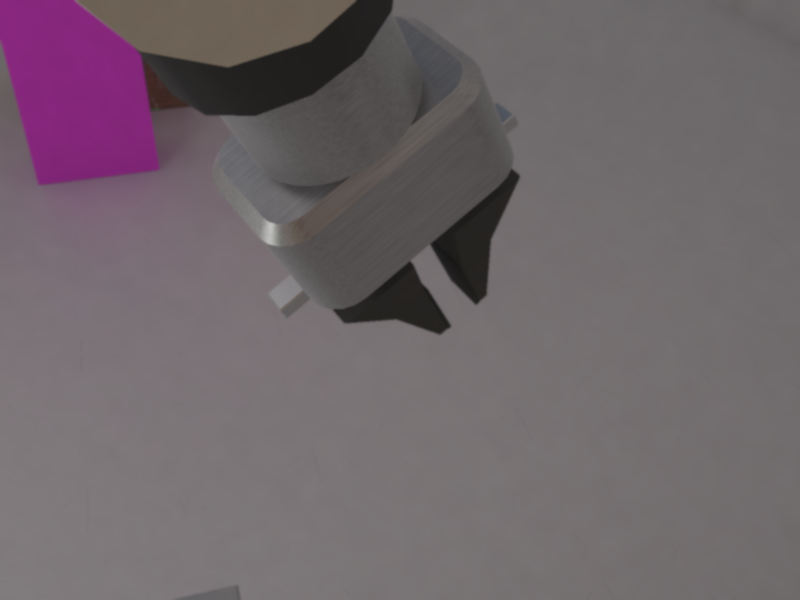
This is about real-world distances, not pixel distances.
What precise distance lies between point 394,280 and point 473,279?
5.4cm

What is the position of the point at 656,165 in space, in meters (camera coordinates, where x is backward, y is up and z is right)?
(-2.244, 0.312, 0.595)

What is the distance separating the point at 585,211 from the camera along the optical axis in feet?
6.868

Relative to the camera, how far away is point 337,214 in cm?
28.0

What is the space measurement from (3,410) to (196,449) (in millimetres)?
344

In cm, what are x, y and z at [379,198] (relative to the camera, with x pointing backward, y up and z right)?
(-28.5, 3.0, -0.6)

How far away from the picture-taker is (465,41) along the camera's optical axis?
273.8cm

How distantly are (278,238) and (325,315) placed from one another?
1.536 meters

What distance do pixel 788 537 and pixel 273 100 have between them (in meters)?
1.407

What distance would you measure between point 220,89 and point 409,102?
0.196 ft

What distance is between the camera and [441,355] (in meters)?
1.734

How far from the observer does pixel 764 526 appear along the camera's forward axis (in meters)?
1.456

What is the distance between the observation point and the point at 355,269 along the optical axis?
0.979ft

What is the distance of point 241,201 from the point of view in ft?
0.959

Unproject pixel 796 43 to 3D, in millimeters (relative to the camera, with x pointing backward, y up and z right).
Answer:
(-2744, 728, 1125)

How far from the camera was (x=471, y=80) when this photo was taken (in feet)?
0.935

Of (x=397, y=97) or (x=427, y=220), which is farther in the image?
(x=427, y=220)

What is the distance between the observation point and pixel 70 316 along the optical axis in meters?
1.798

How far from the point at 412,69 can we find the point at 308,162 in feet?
0.133

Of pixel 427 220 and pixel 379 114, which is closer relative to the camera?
pixel 379 114
